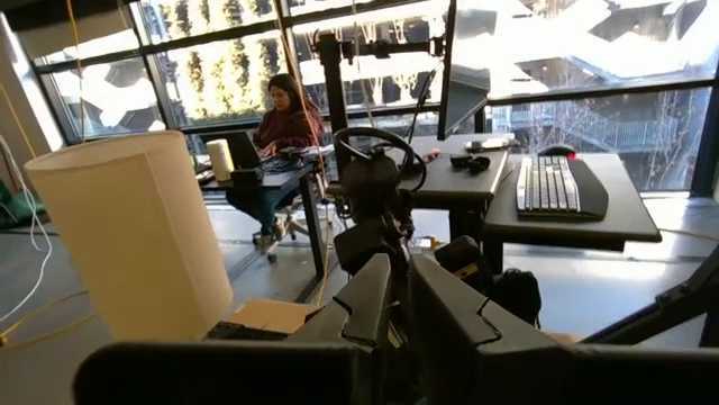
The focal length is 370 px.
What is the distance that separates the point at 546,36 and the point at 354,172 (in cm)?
291.0

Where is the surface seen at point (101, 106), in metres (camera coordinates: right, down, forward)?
(-2.911, -1.112, 4.010)

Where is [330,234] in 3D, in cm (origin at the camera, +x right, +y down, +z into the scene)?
(-23.4, 20.6, 266.1)

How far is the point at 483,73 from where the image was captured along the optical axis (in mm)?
1060

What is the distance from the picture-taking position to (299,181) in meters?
2.145

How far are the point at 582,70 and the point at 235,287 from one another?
294.8cm

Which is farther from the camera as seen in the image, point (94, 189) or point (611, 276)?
point (611, 276)

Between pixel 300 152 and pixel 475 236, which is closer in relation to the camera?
pixel 475 236

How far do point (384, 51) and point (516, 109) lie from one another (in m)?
2.264

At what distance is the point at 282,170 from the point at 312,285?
0.786 m

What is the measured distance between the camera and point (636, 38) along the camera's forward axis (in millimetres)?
2516

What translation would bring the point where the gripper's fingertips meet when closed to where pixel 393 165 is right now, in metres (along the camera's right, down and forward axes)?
(0.024, -0.063, 0.290)

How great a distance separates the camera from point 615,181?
37.89 inches

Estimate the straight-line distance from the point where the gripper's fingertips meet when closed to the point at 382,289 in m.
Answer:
0.030

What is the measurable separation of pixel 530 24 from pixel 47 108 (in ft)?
16.700

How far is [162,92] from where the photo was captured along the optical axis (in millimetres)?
3717

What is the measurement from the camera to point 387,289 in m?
0.082

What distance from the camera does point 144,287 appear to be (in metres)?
0.415

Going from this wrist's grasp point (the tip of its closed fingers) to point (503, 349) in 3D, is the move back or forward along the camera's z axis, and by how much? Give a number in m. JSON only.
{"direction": "back", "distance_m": 0.054}

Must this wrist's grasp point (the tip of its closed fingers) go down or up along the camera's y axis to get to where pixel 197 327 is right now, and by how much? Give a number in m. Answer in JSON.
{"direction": "down", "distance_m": 0.135}

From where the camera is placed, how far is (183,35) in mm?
3386

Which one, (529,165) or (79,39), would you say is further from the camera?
(79,39)

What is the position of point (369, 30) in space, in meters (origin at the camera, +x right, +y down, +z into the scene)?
(0.050, -1.438, 2.976)

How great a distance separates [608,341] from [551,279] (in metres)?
1.882

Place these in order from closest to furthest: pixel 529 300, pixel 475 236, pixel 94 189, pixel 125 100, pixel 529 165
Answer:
pixel 94 189 < pixel 475 236 < pixel 529 165 < pixel 529 300 < pixel 125 100

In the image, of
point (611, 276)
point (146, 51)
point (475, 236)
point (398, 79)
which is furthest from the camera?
point (146, 51)

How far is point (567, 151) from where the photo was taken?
1211 millimetres
